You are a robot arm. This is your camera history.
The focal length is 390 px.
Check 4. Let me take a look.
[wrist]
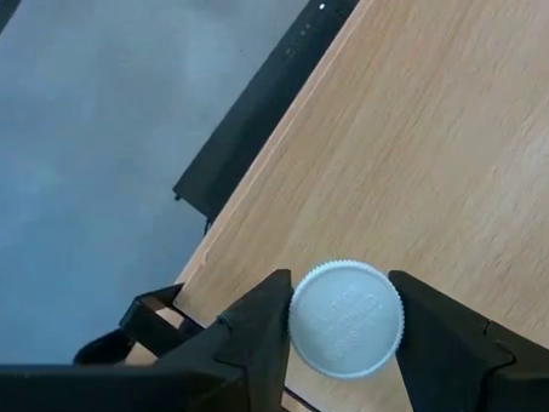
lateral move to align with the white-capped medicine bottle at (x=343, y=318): left: 0.003m
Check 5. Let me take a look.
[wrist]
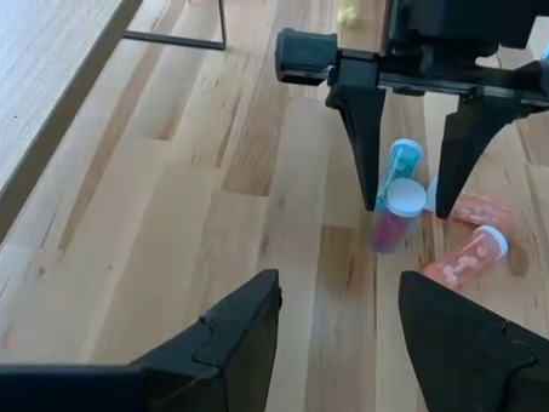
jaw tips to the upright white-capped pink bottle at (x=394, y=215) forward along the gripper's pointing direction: 0.150m
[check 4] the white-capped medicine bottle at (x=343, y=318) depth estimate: 0.087m
